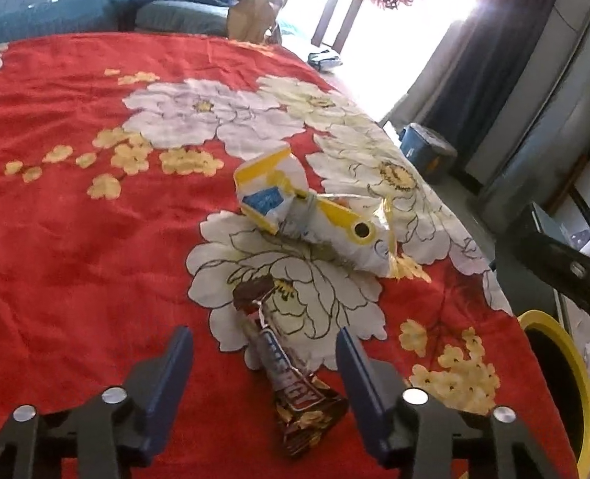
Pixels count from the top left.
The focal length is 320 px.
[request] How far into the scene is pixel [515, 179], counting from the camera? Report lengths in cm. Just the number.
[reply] 150
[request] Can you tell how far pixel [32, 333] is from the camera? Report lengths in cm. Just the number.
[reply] 10
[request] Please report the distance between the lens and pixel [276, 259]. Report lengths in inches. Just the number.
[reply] 7
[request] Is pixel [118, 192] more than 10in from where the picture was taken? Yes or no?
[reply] No.
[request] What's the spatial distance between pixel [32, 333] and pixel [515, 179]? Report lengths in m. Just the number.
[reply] 2.00
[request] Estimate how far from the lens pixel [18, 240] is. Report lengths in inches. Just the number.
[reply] 5
